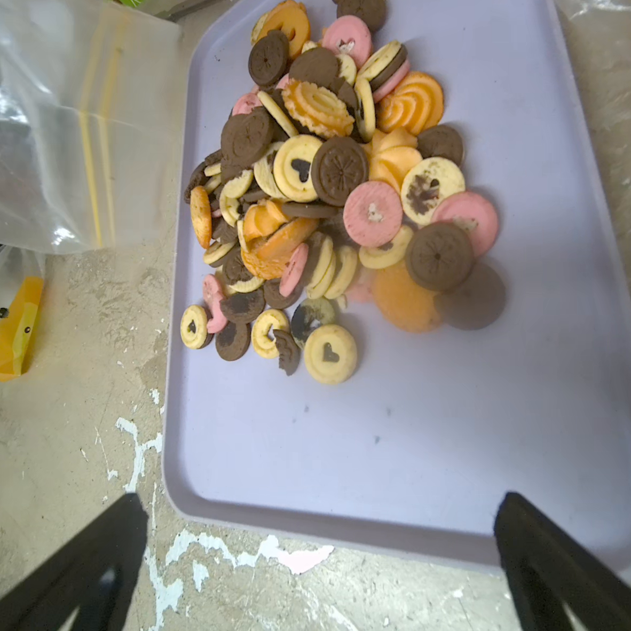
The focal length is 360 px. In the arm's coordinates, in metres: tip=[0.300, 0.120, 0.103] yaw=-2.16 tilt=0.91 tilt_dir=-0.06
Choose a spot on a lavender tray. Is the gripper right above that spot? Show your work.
Lavender tray: pixel (419, 434)
Spot straight below the gripper: (426, 476)
Gap right in the picture ≈ -0.002 m
Gap up in the picture ≈ 0.017 m
Picture right, in the arm's axes = (cos(yaw), sin(yaw)) = (cos(-2.16), sin(-2.16)) = (-0.556, -0.831)
Picture up, in the arm's axes = (-sin(yaw), cos(yaw)) = (0.831, -0.556)
Move = gap right × picture right + gap up × picture up = -0.002 × (-0.556, -0.831) + 0.017 × (0.831, -0.556) = (0.015, -0.008) m
Goal = tip + move = (0.300, 0.120) + (0.015, -0.008) = (0.315, 0.112) m
Distance to move = √(0.015² + (-0.008)²) = 0.017 m
Lined up (within 0.02 m)? 0.017 < 0.02, so yes
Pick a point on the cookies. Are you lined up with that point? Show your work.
Cookies: pixel (334, 184)
Spot straight below the gripper: (426, 476)
Gap right in the picture ≈ -0.023 m
Gap up in the picture ≈ 0.129 m
Picture right, in the arm's axes = (cos(yaw), sin(yaw)) = (cos(-2.16), sin(-2.16)) = (-0.556, -0.831)
Picture up, in the arm's axes = (-sin(yaw), cos(yaw)) = (0.831, -0.556)
Move = gap right × picture right + gap up × picture up = -0.023 × (-0.556, -0.831) + 0.129 × (0.831, -0.556) = (0.120, -0.053) m
Goal = tip + move = (0.300, 0.120) + (0.120, -0.053) = (0.420, 0.067) m
Distance to move = √(0.120² + (-0.053)²) = 0.131 m
Lined up (within 0.02 m)? 0.131 ≥ 0.02, so no
